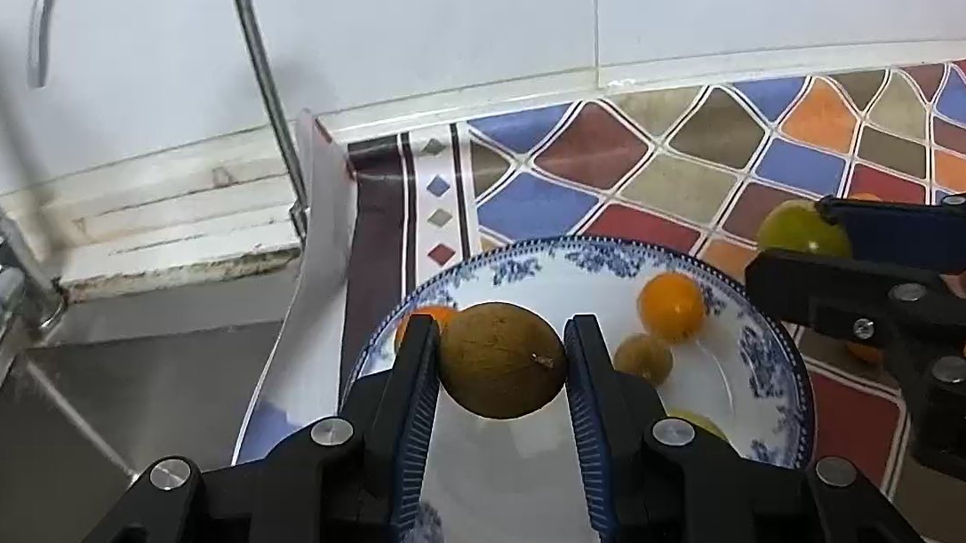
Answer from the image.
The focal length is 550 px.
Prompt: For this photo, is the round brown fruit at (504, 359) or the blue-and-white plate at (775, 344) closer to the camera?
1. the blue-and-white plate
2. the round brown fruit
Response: 2

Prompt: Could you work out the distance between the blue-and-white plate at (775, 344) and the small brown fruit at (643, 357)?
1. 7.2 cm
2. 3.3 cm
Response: 1

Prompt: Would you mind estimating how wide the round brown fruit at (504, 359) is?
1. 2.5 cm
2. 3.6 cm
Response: 1

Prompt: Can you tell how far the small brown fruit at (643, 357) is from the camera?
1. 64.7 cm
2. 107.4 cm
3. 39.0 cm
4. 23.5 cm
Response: 4

